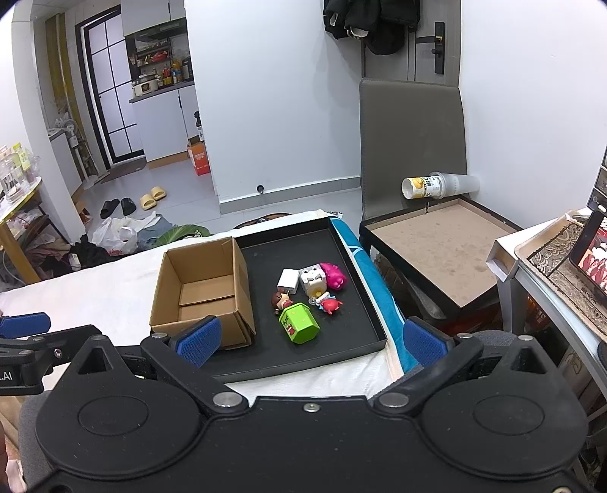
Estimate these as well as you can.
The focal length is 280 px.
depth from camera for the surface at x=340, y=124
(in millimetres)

1565 millimetres.

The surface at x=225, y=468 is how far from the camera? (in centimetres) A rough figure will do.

4 centimetres.

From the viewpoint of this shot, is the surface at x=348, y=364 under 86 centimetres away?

Yes.

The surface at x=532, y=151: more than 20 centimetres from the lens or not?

Yes.

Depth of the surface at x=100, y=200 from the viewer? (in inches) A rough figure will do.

82 inches.

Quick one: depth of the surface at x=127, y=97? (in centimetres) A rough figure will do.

236 centimetres.

